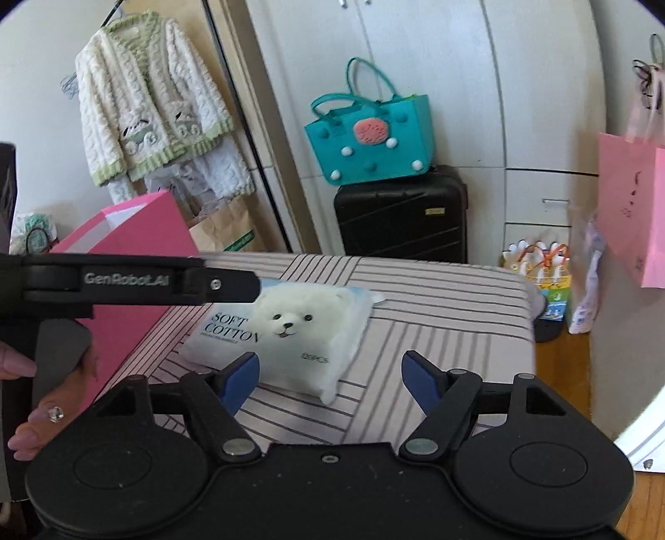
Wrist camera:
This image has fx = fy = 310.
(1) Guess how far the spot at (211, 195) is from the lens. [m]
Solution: approximately 1.418 m
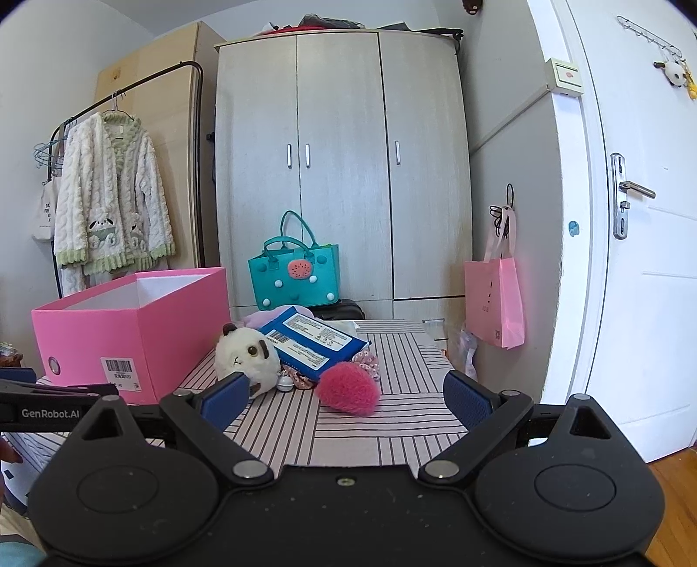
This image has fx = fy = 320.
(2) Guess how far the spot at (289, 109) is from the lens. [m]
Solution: approximately 1.118 m
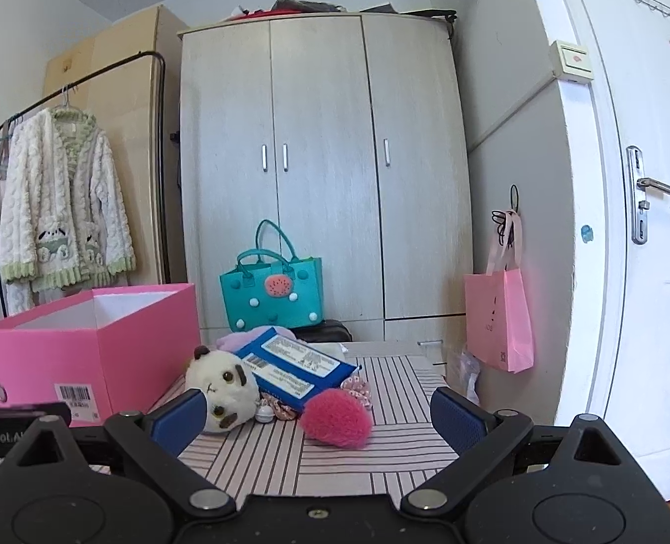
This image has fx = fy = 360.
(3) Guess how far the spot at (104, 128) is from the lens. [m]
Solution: approximately 1.277 m
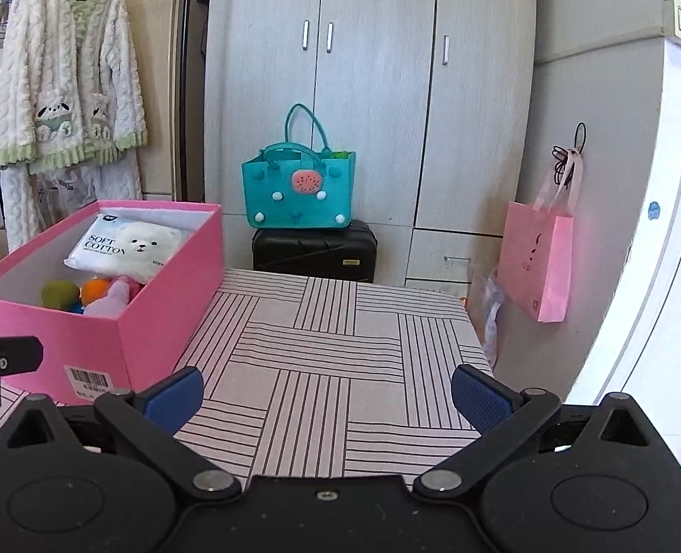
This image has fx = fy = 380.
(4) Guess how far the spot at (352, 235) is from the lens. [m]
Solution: approximately 1.087 m
